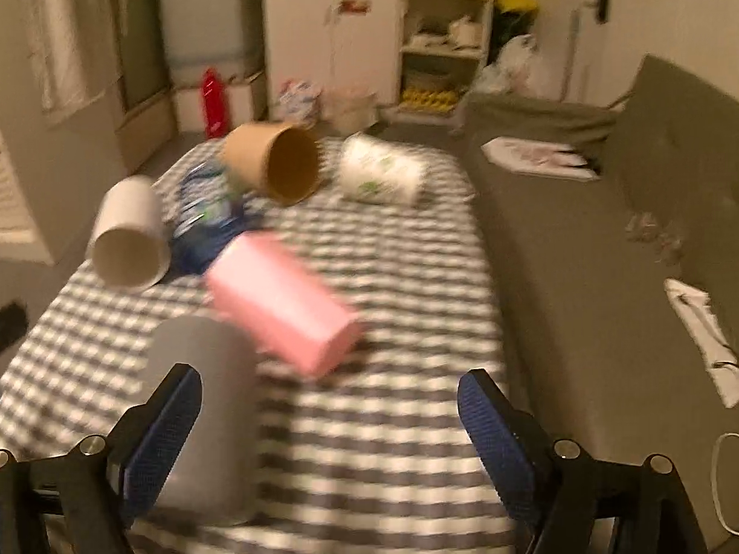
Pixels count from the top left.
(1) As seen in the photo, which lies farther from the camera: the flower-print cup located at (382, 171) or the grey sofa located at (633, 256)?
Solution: the grey sofa
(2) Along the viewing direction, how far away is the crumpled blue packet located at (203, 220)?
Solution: 27.0 centimeters
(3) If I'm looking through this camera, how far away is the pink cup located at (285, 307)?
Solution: 22.3 centimeters
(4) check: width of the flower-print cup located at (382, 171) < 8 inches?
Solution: yes
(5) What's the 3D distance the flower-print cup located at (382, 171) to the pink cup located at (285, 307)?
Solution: 20.3 centimeters
